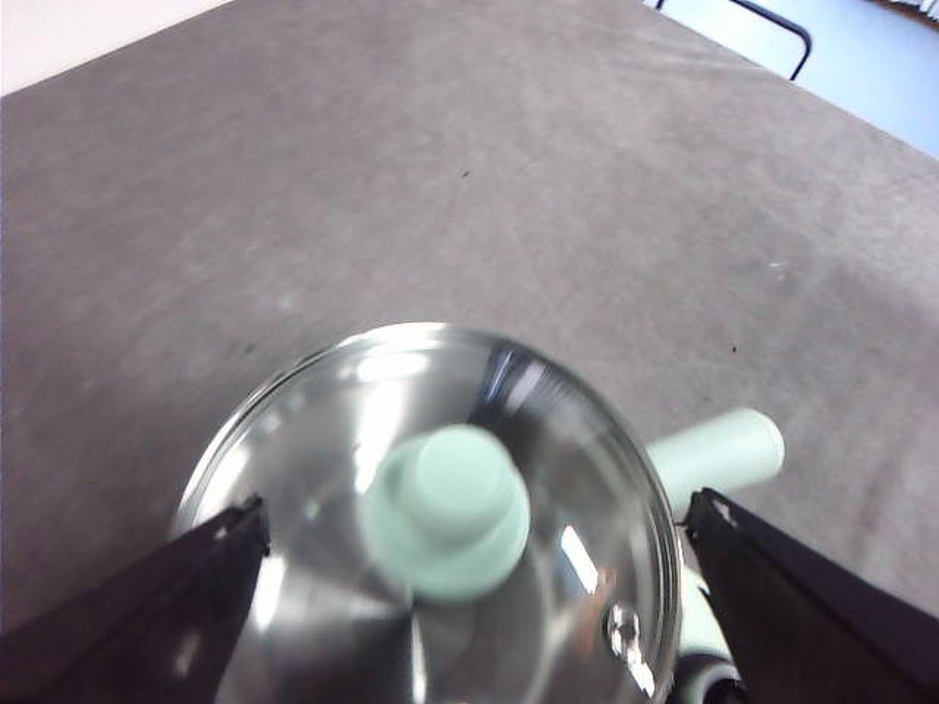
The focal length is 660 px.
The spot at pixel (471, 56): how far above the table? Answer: Measured up from the table, the spot at pixel (471, 56) is at 0.0 in.
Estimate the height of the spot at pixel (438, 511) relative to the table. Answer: The spot at pixel (438, 511) is 7.1 in above the table.
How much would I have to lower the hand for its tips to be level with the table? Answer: The fingertips are 9.2 in off the table.
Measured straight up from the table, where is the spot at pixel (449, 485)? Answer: Relative to the table, the height of the spot at pixel (449, 485) is 7.2 in.
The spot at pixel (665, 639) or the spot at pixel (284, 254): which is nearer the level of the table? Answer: The one that's lower is the spot at pixel (284, 254).
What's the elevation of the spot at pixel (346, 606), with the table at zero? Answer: Measured up from the table, the spot at pixel (346, 606) is at 6.0 in.
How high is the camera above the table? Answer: The camera is 13.8 in above the table.
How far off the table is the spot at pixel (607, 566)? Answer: Measured up from the table, the spot at pixel (607, 566) is at 5.9 in.
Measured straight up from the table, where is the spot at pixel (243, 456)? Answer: Relative to the table, the height of the spot at pixel (243, 456) is 5.8 in.
